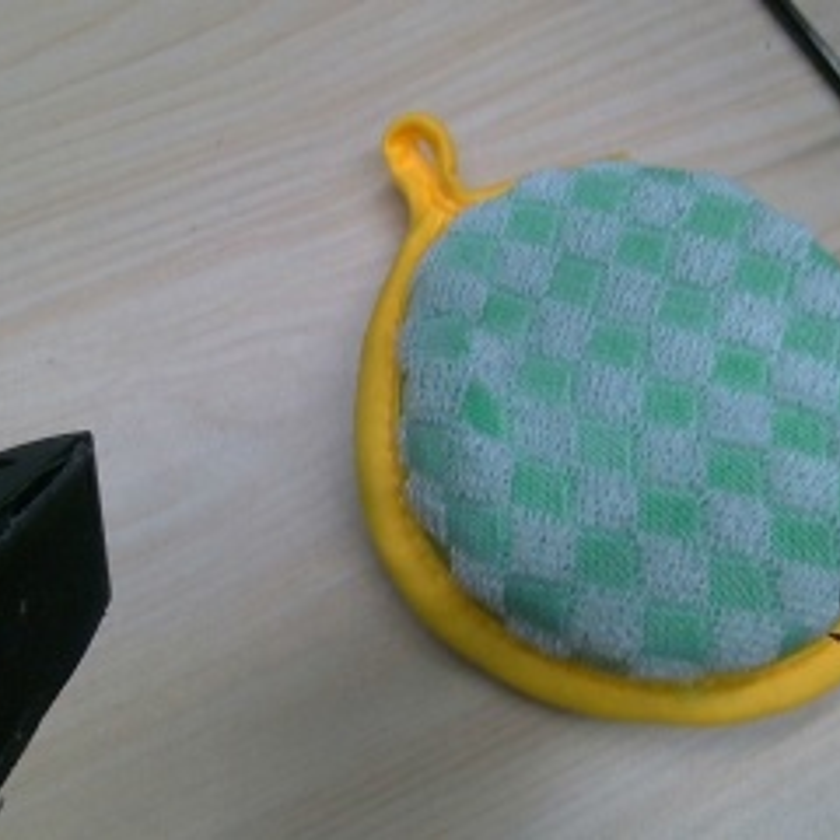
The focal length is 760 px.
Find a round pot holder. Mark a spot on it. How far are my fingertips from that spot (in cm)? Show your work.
Where the fingertips would meet: pixel (470, 470), depth ≈ 11.4 cm
Round pot holder: pixel (645, 435), depth ≈ 14.3 cm
Ahead = object depth − fingertip depth = 14.3 − 11.4 = 2.9 cm
Right of the fingertips ≈ 3.6 cm
Down from the fingertips ≈ -0.5 cm
Distance = √(ahead² + right² + down²) = √(2.9² + 3.6² + (-0.5)²) = 4.6 cm
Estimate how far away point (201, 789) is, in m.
0.149
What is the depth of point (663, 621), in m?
0.132
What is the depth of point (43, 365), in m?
0.179
